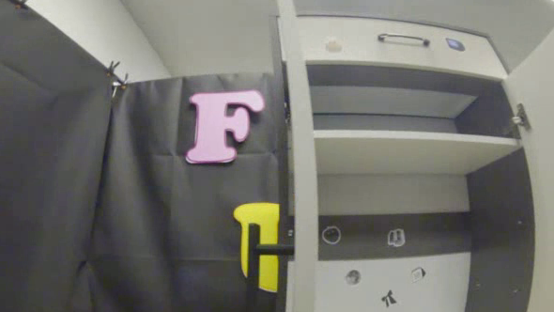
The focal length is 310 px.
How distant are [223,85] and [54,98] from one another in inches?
27.83

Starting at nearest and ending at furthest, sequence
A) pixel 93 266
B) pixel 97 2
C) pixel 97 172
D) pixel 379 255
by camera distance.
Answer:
1. pixel 379 255
2. pixel 93 266
3. pixel 97 172
4. pixel 97 2

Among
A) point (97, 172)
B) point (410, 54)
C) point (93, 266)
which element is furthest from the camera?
point (97, 172)

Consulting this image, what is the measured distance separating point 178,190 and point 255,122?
0.421 metres

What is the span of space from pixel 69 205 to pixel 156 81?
0.763 meters

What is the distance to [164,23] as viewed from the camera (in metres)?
2.431

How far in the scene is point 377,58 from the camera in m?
0.581

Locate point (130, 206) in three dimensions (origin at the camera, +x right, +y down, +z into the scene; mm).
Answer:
(-534, 202, 994)

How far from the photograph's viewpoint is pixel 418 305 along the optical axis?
630 mm

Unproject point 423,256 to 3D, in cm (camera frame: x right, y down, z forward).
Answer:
(39.1, 27.2, 67.6)

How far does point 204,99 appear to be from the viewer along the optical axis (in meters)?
1.230

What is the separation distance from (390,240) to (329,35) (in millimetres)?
562

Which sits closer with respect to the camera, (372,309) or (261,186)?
(372,309)

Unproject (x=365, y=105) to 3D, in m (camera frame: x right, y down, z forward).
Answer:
(0.238, -0.155, 0.769)

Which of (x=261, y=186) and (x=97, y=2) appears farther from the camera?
(x=97, y=2)

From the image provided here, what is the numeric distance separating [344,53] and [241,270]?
78.3 centimetres

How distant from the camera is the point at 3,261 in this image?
511 millimetres

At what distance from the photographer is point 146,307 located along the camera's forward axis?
83.5cm

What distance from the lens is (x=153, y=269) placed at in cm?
89.8

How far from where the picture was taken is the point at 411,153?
0.611 meters

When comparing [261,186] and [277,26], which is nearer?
[277,26]

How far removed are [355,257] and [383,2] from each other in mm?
2295

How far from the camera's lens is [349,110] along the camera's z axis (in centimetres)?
79.9
